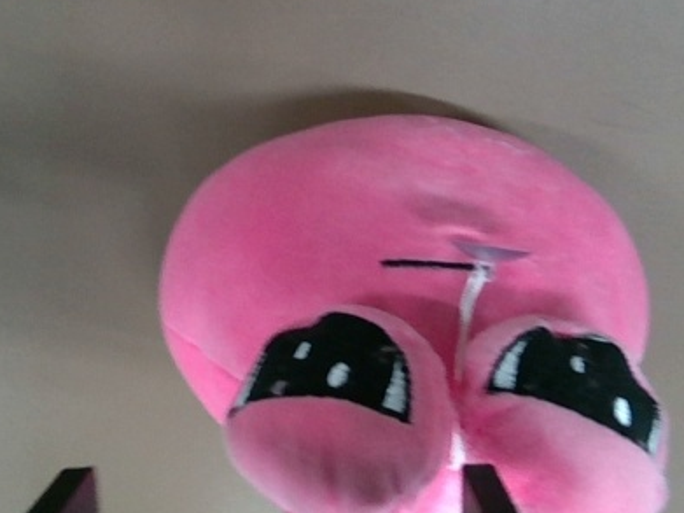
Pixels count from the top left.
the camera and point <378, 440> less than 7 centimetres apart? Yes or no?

No.

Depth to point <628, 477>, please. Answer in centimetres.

Approximately 16.4 centimetres.

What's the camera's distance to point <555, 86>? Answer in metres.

Approximately 0.291 metres.

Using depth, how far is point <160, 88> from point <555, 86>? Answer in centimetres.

Approximately 17.2 centimetres.

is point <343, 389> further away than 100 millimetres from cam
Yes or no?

Yes.

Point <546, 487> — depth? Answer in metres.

Approximately 0.162 metres.

